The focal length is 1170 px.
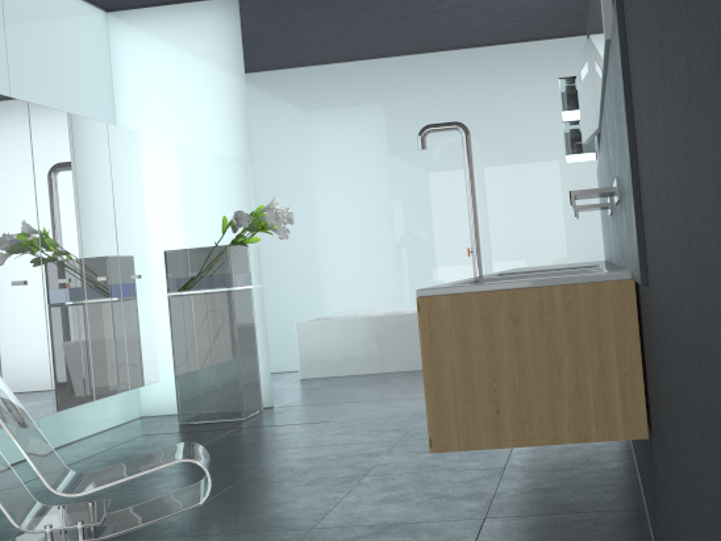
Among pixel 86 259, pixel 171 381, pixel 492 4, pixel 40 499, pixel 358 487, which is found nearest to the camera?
pixel 358 487

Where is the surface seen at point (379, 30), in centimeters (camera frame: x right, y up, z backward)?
(21, 263, -1280)

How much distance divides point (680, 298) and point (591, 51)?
4.72 metres

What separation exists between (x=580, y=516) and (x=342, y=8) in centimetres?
754

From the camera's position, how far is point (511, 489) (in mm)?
5883

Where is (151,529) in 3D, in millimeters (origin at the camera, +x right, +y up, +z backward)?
(-1011, -1262, -5778)

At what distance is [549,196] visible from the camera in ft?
45.9

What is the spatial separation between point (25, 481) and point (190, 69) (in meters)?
4.49

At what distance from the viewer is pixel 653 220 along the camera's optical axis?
2651 mm

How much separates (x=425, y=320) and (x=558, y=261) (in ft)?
33.7

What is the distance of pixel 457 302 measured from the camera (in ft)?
12.9

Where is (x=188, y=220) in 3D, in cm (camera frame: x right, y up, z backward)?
(-157, 46, -1085)

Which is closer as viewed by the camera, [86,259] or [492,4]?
[86,259]

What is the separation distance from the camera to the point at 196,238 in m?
10.8

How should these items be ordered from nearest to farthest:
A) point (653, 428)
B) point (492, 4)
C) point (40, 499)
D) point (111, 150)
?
point (653, 428)
point (40, 499)
point (111, 150)
point (492, 4)

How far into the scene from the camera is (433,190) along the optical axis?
46.8 ft

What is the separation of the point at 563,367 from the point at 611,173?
1691 mm

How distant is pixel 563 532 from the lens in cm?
485

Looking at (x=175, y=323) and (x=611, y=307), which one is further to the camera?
(x=175, y=323)

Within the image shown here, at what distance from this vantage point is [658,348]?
2920 millimetres

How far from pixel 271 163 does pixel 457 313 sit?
10.9 metres

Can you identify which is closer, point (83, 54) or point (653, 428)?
point (653, 428)

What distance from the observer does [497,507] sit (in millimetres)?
5475
